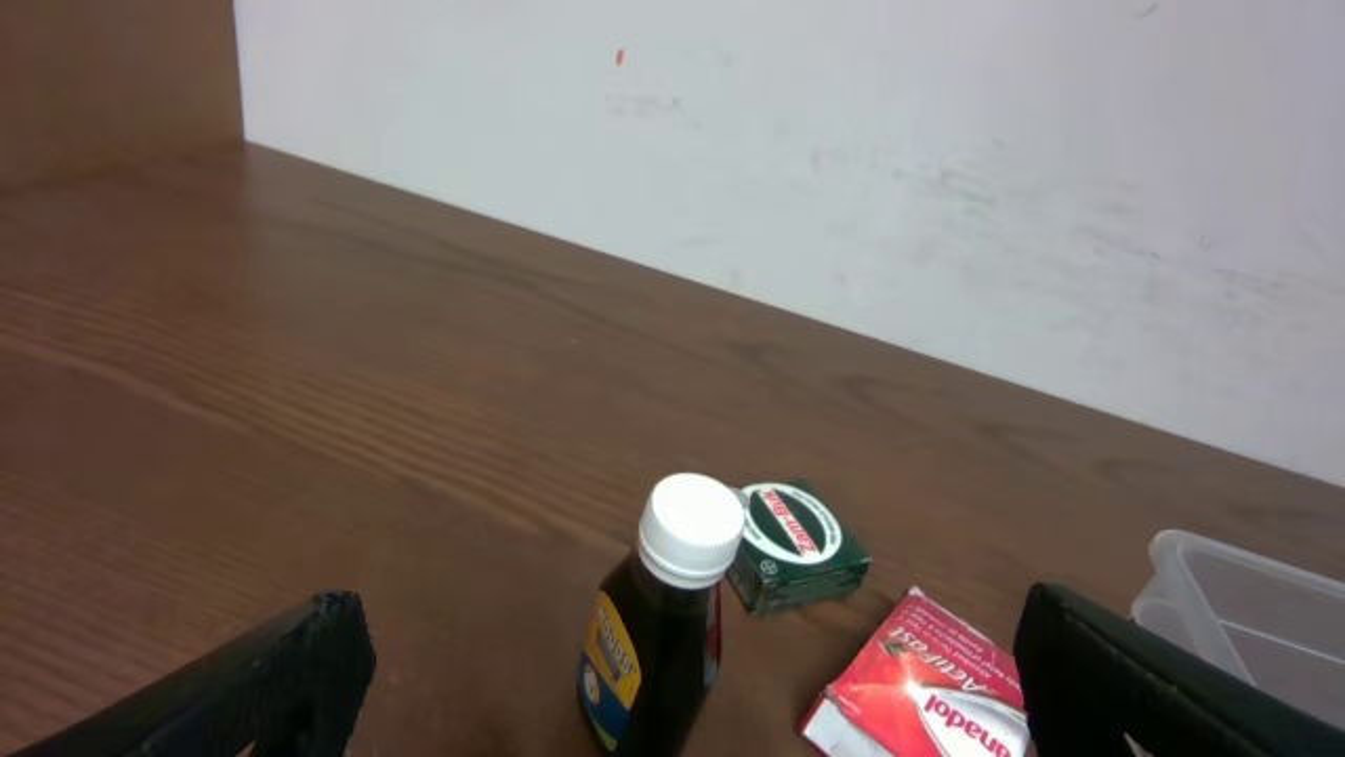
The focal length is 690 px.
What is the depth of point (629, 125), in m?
0.57
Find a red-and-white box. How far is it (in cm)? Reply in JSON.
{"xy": [921, 701], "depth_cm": 25.5}
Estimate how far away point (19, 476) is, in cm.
28.6
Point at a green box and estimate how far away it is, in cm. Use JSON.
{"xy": [801, 564], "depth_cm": 31.4}
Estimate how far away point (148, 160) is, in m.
0.57
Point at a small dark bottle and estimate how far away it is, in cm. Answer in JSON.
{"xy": [652, 640], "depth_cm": 20.7}
